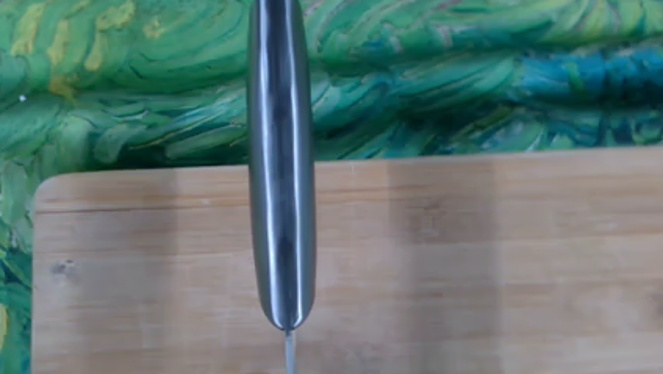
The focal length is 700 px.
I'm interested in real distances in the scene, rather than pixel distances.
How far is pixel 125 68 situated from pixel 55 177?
6.2cm

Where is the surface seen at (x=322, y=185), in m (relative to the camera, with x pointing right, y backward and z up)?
(-0.004, -0.309, 0.001)

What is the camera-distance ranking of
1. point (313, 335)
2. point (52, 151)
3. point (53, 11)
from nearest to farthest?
point (313, 335), point (52, 151), point (53, 11)

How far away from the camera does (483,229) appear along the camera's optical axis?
30.8 cm

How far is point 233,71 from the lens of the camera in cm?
33.4

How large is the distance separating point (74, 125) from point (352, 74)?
5.05 inches

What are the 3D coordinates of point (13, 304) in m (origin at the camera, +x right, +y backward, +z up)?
(-0.141, -0.305, -0.052)

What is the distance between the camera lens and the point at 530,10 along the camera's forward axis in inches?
13.94

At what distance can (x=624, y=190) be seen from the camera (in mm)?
315

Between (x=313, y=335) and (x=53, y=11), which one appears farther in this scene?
(x=53, y=11)

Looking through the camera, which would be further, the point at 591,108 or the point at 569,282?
the point at 591,108

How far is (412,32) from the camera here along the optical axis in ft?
1.143

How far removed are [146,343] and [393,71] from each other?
0.524 ft

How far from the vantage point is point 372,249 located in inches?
11.96

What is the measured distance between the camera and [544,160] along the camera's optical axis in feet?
1.040

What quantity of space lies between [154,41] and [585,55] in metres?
0.197

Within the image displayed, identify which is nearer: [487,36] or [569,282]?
[569,282]

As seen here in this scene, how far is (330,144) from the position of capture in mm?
322

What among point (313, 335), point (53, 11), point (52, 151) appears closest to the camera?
point (313, 335)

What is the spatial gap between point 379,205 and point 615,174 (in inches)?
4.10

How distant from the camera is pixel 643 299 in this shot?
306mm

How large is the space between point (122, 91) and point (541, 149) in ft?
0.637

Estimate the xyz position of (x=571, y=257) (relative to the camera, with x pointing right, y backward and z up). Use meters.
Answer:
(0.103, -0.308, -0.030)
